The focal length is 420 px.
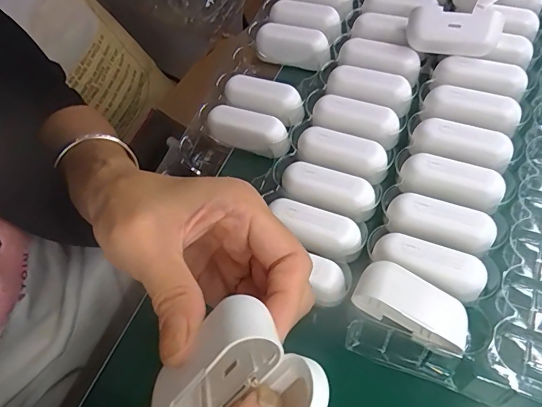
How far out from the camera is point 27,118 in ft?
1.032

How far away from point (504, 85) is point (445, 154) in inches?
2.82

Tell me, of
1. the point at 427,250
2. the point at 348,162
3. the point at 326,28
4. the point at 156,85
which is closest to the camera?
the point at 427,250

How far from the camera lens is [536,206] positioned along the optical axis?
0.914 feet

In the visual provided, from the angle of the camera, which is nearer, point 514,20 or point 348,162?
point 348,162

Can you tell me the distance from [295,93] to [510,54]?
0.159m

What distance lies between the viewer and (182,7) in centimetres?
84.5

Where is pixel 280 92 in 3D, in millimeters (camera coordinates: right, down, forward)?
(8, -84, 319)

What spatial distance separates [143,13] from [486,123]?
911 mm

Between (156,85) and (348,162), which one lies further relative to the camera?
(156,85)

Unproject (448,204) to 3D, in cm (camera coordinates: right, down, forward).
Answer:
(10.9, 0.1, 25.9)

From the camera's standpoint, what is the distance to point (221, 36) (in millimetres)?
837

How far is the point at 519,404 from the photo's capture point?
0.733ft

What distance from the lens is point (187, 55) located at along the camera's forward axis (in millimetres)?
1020

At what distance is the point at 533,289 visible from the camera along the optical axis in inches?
9.95

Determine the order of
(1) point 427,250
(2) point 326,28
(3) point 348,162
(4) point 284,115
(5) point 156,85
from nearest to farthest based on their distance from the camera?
(1) point 427,250, (3) point 348,162, (4) point 284,115, (2) point 326,28, (5) point 156,85

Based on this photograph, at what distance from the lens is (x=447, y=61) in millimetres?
313

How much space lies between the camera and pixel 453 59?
311mm

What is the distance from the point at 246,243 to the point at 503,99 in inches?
8.42

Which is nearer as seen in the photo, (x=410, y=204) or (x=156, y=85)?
(x=410, y=204)

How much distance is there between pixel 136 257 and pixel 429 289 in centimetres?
15.6

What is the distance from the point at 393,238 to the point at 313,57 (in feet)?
0.557

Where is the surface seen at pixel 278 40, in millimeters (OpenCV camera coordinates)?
(6, -135, 348)
